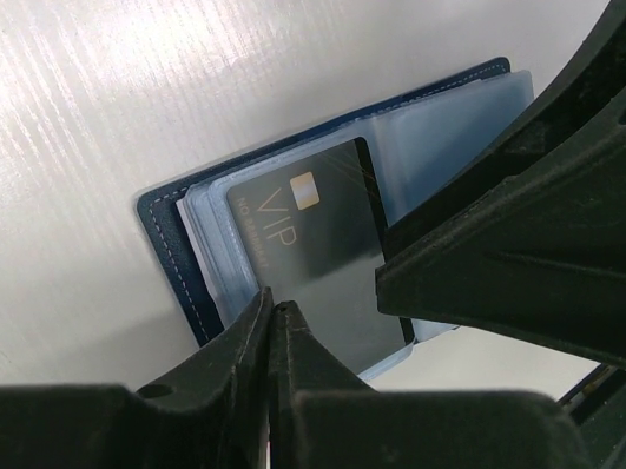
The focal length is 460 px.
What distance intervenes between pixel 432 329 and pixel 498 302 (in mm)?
68

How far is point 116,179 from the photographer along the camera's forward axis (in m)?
0.137

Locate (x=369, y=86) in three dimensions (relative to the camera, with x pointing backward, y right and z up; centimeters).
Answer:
(-17.4, 2.1, 5.5)

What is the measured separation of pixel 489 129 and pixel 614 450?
26.2 centimetres

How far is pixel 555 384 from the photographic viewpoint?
266mm

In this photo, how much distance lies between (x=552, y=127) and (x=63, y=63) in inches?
5.41

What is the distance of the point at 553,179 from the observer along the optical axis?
0.344 ft

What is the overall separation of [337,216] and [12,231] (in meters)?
0.101

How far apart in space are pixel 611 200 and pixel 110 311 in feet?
0.454

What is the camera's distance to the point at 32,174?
0.415 ft

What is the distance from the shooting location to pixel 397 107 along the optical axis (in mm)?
177

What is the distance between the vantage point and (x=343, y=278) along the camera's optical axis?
16.8 cm

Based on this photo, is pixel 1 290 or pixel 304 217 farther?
pixel 304 217

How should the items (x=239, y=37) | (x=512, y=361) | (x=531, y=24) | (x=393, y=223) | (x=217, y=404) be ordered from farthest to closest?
(x=512, y=361)
(x=531, y=24)
(x=393, y=223)
(x=239, y=37)
(x=217, y=404)

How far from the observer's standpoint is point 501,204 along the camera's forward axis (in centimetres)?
11.3

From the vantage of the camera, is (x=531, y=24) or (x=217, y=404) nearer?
(x=217, y=404)

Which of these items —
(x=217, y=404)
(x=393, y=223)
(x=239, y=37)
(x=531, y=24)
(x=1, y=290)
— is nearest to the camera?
(x=217, y=404)

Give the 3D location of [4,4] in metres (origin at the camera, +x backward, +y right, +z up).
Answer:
(-0.118, -0.080, 0.060)

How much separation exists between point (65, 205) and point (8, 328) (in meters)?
0.039

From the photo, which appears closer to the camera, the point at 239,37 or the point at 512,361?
the point at 239,37

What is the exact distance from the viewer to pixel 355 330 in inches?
6.84

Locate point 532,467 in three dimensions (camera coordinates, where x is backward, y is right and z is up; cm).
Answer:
(-3.0, 1.4, -1.5)

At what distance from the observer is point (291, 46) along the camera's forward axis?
0.516ft
